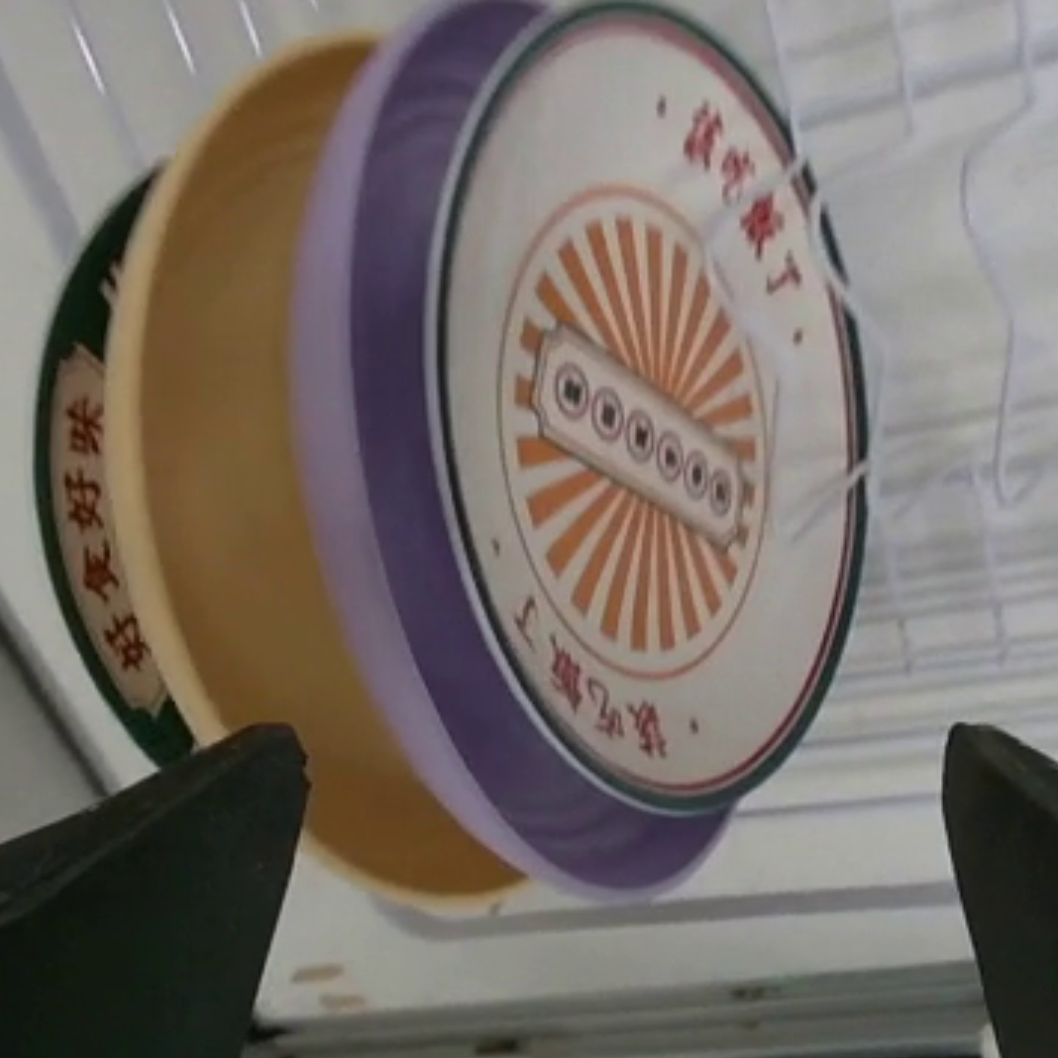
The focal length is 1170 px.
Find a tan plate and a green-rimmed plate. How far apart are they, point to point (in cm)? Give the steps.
Tan plate: pixel (245, 634), depth ~ 21.0 cm
Green-rimmed plate: pixel (72, 488), depth ~ 22.8 cm
Offset in the image plane ~ 5.0 cm
Depth offset = 22.8 - 21.0 = 1.8 cm
Total distance = sqrt(offset in the image plane**2 + depth offset**2) = sqrt(5.0**2 + 1.8**2) = 5.3 cm
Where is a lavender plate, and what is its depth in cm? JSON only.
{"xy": [468, 732], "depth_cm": 19.5}
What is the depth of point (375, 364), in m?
0.183
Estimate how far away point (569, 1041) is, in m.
0.527
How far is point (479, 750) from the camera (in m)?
0.199
